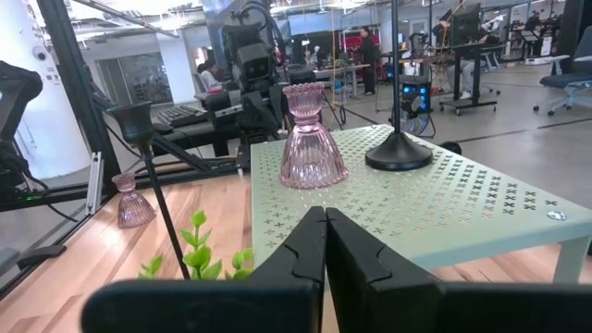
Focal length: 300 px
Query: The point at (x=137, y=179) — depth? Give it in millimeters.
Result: 766 mm.
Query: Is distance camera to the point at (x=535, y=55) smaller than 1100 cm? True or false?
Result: True.
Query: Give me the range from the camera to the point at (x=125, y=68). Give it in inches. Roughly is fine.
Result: 164 in.
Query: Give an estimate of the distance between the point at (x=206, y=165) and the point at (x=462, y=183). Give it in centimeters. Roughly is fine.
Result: 64 cm.
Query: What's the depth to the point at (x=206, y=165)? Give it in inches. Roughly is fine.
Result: 30 in.
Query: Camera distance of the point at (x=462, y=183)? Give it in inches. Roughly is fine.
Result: 10 in.
